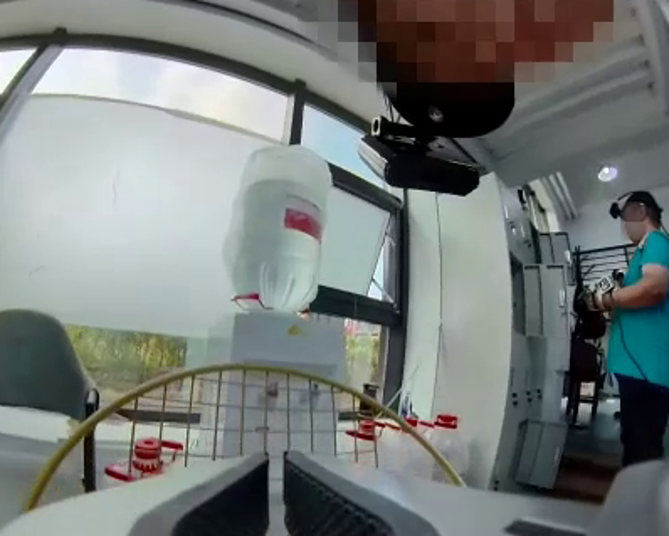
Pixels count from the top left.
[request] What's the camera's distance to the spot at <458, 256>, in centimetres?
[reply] ~146.3 centimetres
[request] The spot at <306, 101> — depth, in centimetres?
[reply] ~167.5 centimetres
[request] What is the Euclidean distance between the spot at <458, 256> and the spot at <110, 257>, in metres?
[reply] ~1.751 metres
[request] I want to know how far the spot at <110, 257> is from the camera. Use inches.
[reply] ~32.2 inches
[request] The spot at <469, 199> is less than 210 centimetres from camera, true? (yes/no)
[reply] Yes
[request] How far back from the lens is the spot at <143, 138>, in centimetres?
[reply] ~101.0 centimetres
